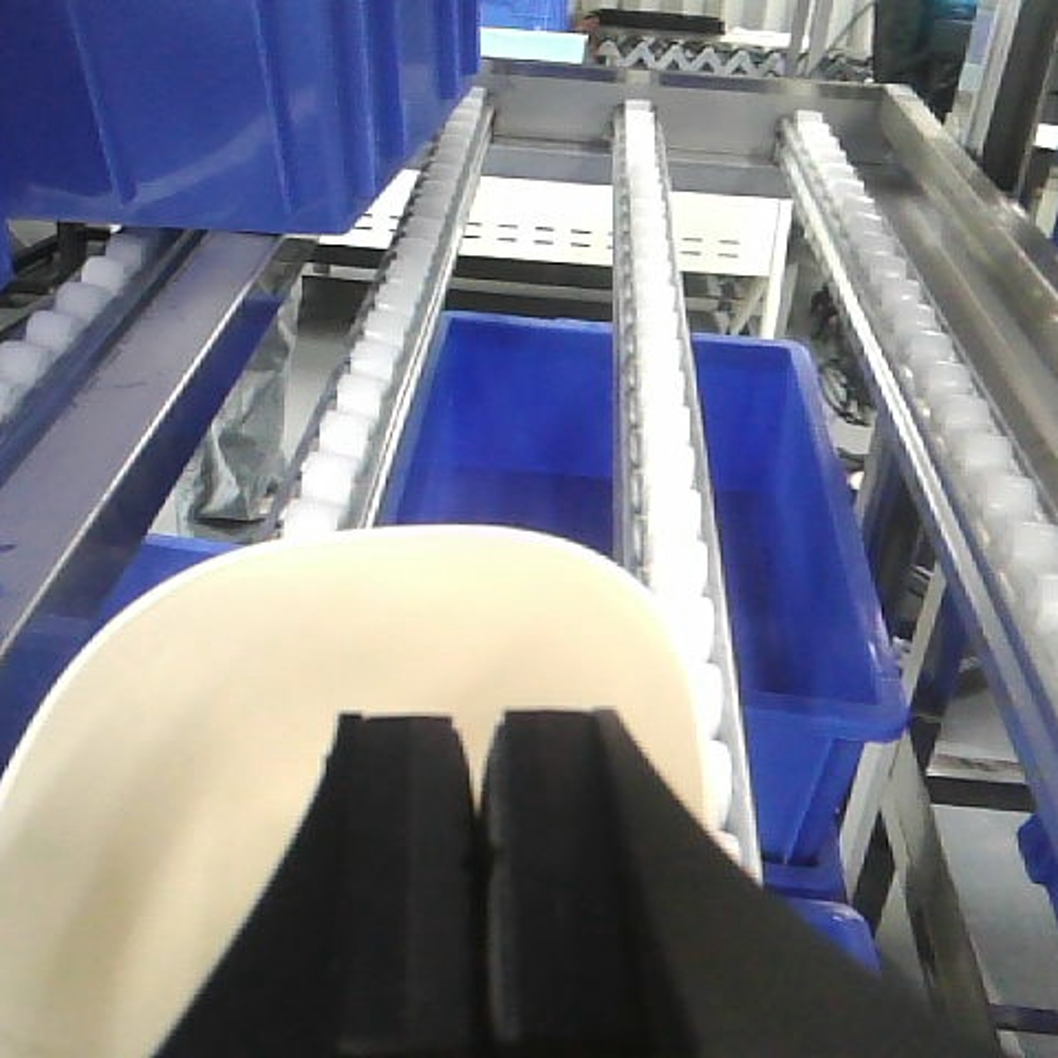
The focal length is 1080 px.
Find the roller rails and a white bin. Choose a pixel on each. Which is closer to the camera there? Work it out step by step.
Roller rails: pixel (653, 329), depth ≈ 57.7 cm
White bin: pixel (210, 816), depth ≈ 22.8 cm
Compare the depths: 22.8 < 57.7
Answer: white bin
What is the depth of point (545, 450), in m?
1.24
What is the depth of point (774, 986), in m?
0.07
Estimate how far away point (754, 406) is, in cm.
113.1
